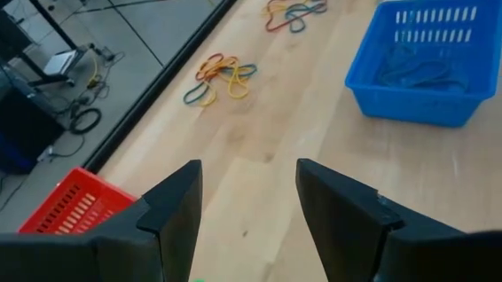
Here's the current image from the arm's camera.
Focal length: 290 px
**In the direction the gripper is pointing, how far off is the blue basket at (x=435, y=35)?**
26 cm

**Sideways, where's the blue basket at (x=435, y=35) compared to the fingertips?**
Right by 24 cm

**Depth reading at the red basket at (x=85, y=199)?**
38 cm

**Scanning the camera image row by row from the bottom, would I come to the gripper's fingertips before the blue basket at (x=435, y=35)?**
Yes

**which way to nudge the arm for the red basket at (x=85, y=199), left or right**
Left

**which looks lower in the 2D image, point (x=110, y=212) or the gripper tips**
Point (x=110, y=212)

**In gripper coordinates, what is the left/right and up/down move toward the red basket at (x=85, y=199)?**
Left by 19 cm, down by 17 cm

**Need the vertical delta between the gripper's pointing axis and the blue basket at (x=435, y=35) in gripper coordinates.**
Up by 4 cm

